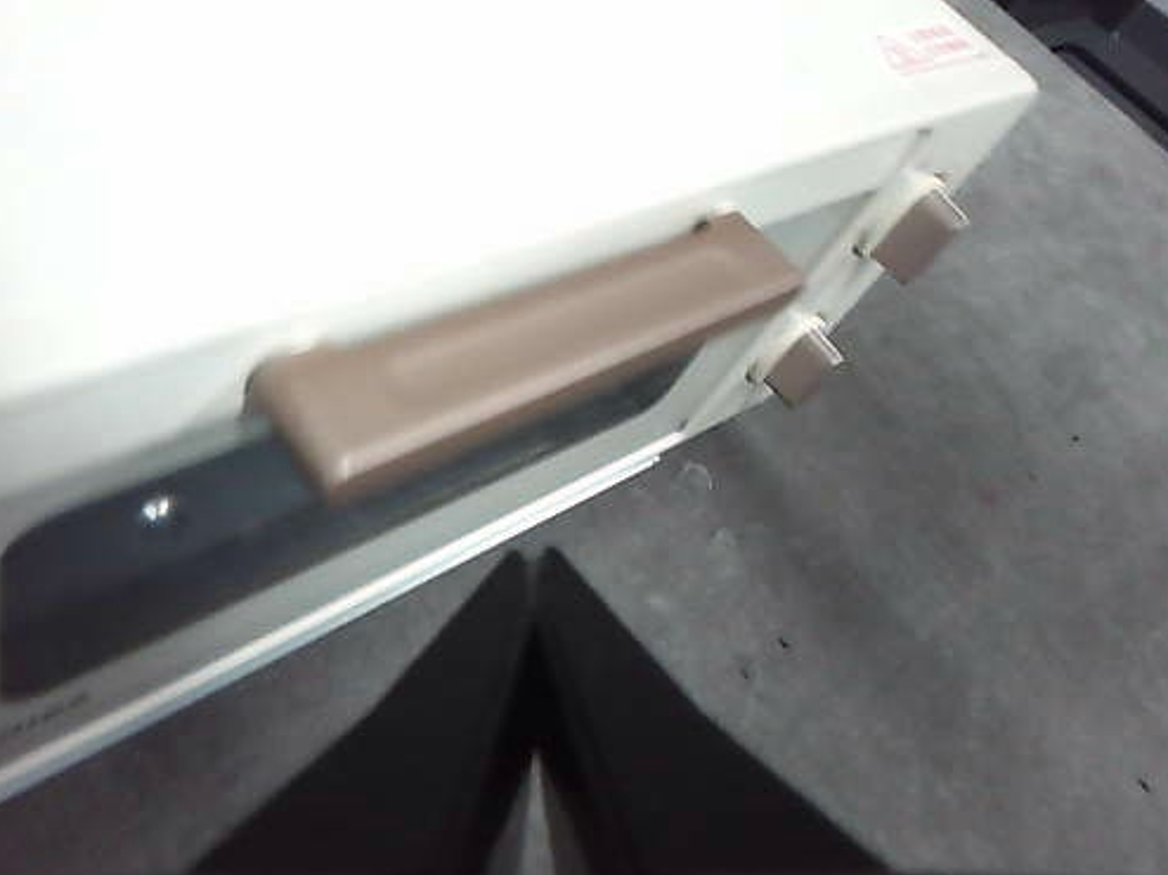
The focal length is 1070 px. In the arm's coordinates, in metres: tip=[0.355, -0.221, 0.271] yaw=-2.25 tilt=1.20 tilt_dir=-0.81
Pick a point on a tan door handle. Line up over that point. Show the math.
Tan door handle: pixel (533, 339)
Going straight down, the gripper lands at: (461, 728)
Offset right in the picture ≈ 0.012 m
Offset up in the picture ≈ 0.085 m
Picture right, in the arm's axes = (cos(yaw), sin(yaw)) = (cos(-2.25), sin(-2.25)) = (-0.628, -0.778)
Picture up, in the arm's axes = (-sin(yaw), cos(yaw)) = (0.778, -0.628)
Move = offset right × picture right + offset up × picture up = 0.012 × (-0.628, -0.778) + 0.085 × (0.778, -0.628) = (0.059, -0.063) m
Target = tip + move = (0.355, -0.221) + (0.059, -0.063) = (0.414, -0.284) m
Length of the move = √(0.059² + (-0.063)²) = 0.086 m
Lined up to begin with (within 0.02 m)? 0.086 ≥ 0.02, so no
